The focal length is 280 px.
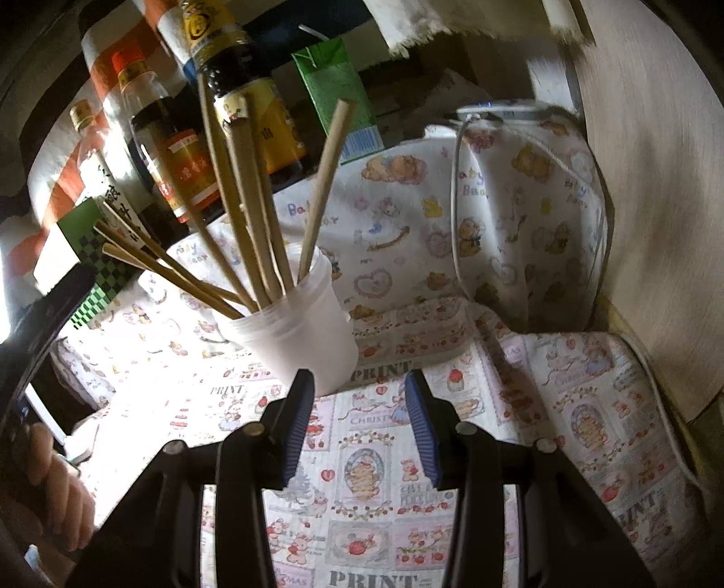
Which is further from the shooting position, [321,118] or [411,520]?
[321,118]

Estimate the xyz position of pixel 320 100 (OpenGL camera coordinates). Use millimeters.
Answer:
(-30, 157, -169)

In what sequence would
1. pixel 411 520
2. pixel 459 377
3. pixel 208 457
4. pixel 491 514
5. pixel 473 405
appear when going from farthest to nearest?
pixel 459 377 > pixel 473 405 > pixel 411 520 > pixel 208 457 > pixel 491 514

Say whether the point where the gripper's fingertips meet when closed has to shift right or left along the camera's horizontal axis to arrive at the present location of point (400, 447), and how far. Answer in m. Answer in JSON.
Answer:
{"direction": "right", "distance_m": 0.026}

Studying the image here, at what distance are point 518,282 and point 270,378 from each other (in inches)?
10.23

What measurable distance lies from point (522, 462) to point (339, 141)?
13.2cm

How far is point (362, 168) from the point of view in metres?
0.193

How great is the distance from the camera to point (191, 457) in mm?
64

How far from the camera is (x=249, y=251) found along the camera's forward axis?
13.0cm

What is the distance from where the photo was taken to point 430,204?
209mm

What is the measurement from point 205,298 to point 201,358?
0.663ft

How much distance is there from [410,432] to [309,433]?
8.1 cm

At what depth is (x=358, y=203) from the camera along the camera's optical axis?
8.10 inches

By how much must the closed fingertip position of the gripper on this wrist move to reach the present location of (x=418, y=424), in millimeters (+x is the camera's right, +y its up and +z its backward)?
(20, -7, 37)

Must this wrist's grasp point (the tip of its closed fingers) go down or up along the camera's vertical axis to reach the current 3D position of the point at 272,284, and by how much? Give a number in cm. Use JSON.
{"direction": "up", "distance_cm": 4.8}

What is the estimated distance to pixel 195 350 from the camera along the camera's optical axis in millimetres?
326

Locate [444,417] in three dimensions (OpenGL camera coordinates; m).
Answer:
(0.029, -0.039, -0.086)

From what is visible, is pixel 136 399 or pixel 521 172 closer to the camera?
pixel 521 172

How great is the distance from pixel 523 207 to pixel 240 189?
8.73 inches

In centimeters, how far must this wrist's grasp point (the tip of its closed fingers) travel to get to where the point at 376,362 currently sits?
11.0

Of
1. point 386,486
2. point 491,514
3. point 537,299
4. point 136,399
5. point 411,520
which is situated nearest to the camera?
point 491,514

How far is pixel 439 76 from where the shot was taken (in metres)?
0.213

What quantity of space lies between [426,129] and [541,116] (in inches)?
4.03

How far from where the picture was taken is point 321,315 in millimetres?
191

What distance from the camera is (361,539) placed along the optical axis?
0.126 m

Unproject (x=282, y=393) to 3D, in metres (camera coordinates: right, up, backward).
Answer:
(-0.073, -0.083, -0.246)

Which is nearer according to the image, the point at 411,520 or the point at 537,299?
the point at 411,520
